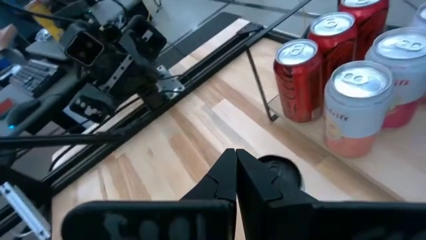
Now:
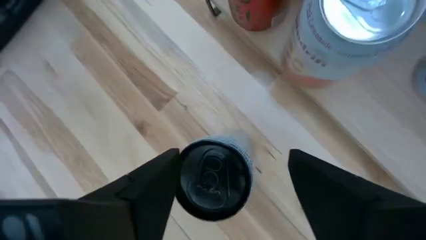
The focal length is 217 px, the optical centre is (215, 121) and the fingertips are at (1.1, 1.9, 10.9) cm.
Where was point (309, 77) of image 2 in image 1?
[341, 138]
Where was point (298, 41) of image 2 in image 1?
[326, 109]
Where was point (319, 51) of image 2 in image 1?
[339, 108]
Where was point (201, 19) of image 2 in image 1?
[263, 124]
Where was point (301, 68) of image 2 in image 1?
[334, 130]
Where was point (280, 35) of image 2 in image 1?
[319, 123]
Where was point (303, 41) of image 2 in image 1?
[329, 106]
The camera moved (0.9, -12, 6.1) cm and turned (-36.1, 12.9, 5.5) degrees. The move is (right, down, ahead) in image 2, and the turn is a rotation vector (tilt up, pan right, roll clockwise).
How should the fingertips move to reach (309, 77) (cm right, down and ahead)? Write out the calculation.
Match in image 1: (341, 138)
Lens distortion: small
Without the rotation = (341, 138) rotated by (36.1, -12.9, -5.5) degrees = (291, -18)
Disparity in y = -18 − 77 = -95 px
Pixels from centre = -18 − 121 = -139 px
Depth = (focal length × move down − pixels from centre × move ahead) ÷ disparity = (217 × (-12) − (-139) × 6.1) ÷ (-95) = (-2604 − (-847.9)) ÷ (-95) = -1756.1 ÷ (-95) = 18.5 cm
Right of the camera = (x − centre x) × depth ÷ focal length = (309 − 215) × 18.5 ÷ 217 = 8.0 cm
Down from the camera = (y − centre y) × depth ÷ focal length = (77 − 121) × 18.5 ÷ 217 = -3.8 cm
From the fingertips = (right, down, depth) − fingertips = (8.0, -3.8, 18.5) − (1.1, 1.9, 10.9) = (6.9, -5.7, 7.6) cm
Would the fingertips close on that exact spot? no
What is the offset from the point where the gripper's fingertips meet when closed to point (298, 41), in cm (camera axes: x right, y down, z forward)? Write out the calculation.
Match in image 1: (326, 109)
Lens distortion: small
Without the rotation = (326, 109) rotated by (36.1, -12.9, -5.5) degrees = (281, -58)
Disparity in y = -58 − 41 = -99 px
Pixels from centre = -58 − 121 = -179 px
Depth = (focal length × move down − pixels from centre × move ahead) ÷ disparity = (217 × (-12) − (-179) × 6.1) ÷ (-99) = (-2604 − (-1091.9)) ÷ (-99) = -1512.1 ÷ (-99) = 15.3 cm
Right of the camera = (x − centre x) × depth ÷ focal length = (298 − 215) × 15.3 ÷ 217 = 5.9 cm
Down from the camera = (y − centre y) × depth ÷ focal length = (41 − 121) × 15.3 ÷ 217 = -5.6 cm
From the fingertips = (right, down, depth) − fingertips = (5.9, -5.6, 15.3) − (1.1, 1.9, 10.9) = (4.8, -7.5, 4.4) cm
Would the fingertips close on that exact spot? no
